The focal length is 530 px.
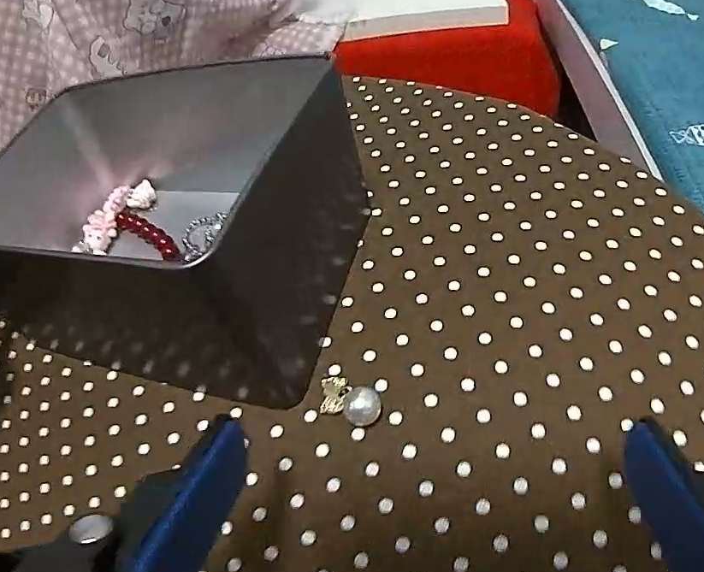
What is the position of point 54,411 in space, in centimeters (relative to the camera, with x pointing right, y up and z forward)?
(-11.9, -4.9, 18.1)

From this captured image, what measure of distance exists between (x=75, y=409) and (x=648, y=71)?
34.35 inches

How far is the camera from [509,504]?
0.419 feet

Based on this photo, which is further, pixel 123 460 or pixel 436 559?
pixel 123 460

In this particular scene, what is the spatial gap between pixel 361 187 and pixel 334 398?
0.080 m

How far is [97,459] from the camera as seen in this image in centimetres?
16.4

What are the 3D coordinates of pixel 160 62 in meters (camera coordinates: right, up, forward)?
(-0.357, 0.394, 0.849)

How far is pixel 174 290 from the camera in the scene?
0.392ft

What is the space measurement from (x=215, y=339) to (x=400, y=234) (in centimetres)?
8.9

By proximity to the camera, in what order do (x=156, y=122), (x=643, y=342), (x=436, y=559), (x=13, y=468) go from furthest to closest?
(x=156, y=122), (x=13, y=468), (x=643, y=342), (x=436, y=559)

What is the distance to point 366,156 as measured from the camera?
0.761 ft

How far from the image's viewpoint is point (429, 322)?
170 mm

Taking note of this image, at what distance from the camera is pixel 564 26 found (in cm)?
95.4

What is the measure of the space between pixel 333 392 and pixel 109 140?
6.28 inches

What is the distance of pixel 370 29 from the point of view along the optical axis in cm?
108.2

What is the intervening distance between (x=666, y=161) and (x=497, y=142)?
51.7 cm

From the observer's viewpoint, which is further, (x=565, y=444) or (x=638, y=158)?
(x=638, y=158)

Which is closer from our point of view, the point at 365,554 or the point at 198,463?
the point at 198,463

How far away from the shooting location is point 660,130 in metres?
0.618

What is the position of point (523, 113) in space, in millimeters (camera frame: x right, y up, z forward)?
(79, 82, 229)

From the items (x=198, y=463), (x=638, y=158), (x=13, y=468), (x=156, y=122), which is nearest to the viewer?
(x=198, y=463)

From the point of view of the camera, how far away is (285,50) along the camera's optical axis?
109.1 cm

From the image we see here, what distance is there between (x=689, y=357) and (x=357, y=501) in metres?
0.110
